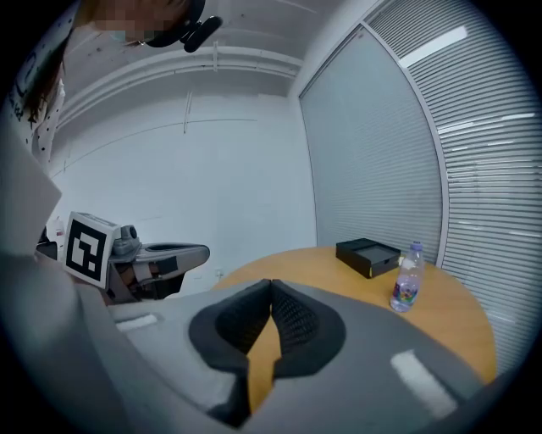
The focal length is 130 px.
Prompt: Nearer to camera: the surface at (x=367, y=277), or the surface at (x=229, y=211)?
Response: The surface at (x=367, y=277)

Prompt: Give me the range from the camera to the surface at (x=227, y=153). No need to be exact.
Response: 1.3 meters

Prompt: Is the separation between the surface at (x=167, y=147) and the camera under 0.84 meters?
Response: Nope

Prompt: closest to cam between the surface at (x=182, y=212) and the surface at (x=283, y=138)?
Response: The surface at (x=182, y=212)

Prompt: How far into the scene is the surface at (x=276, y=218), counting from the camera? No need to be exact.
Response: 1.5 meters

